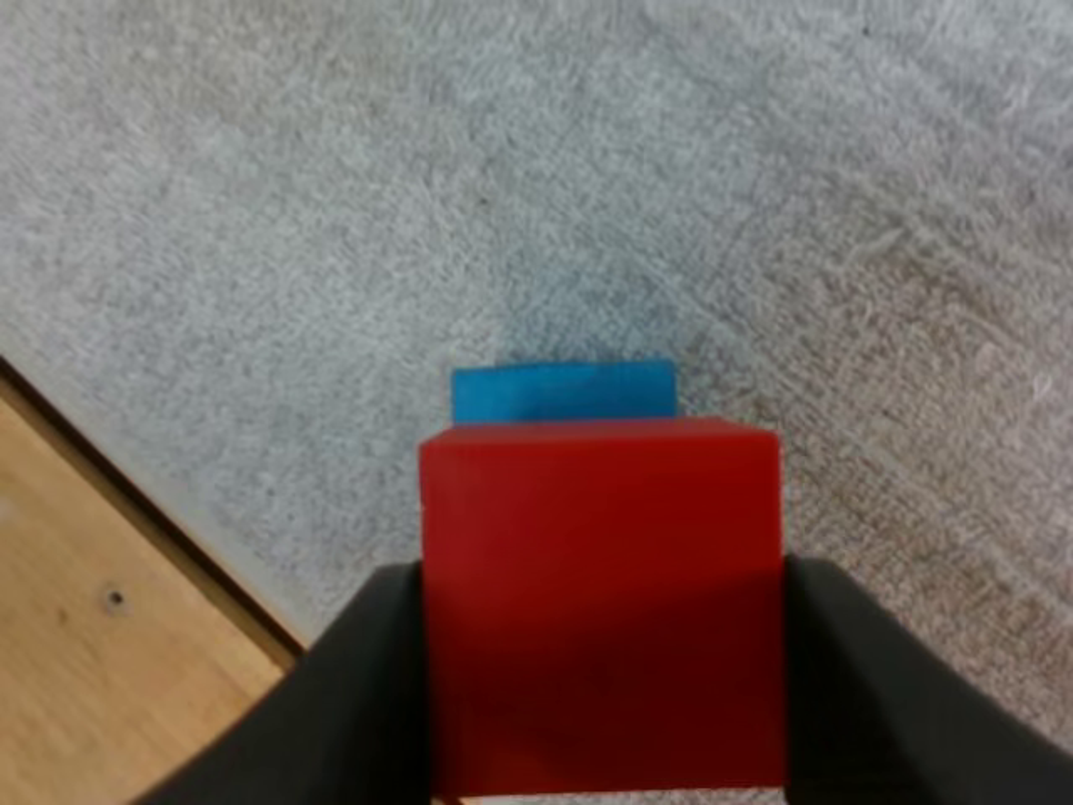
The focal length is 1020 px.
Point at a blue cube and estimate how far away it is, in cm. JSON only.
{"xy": [562, 393], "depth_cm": 18.2}
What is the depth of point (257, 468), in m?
0.23
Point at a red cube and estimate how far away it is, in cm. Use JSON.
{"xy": [601, 587], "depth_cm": 11.5}
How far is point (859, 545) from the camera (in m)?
0.20
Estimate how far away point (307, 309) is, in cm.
22.9
